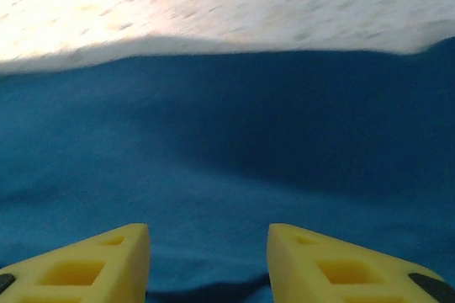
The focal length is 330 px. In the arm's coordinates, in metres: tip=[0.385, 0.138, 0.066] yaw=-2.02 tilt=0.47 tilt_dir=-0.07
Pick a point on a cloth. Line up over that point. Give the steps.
Cloth: pixel (202, 165)
Spot straight below the gripper: (227, 198)
Offset right in the image ≈ -0.011 m
Offset up in the image ≈ 0.014 m
Image right, in the arm's axes = (cos(yaw), sin(yaw)) = (cos(-2.02), sin(-2.02)) = (-0.434, -0.901)
Image up, in the arm's axes = (-sin(yaw), cos(yaw)) = (0.901, -0.434)
Move = offset right × image right + offset up × image up = -0.011 × (-0.434, -0.901) + 0.014 × (0.901, -0.434) = (0.017, 0.004) m
New position = tip + move = (0.385, 0.138) + (0.017, 0.004) = (0.402, 0.142) m
Length of the move = √(0.017² + 0.004²) = 0.017 m
Lined up already (within 0.02 m)? 0.017 < 0.02, so yes
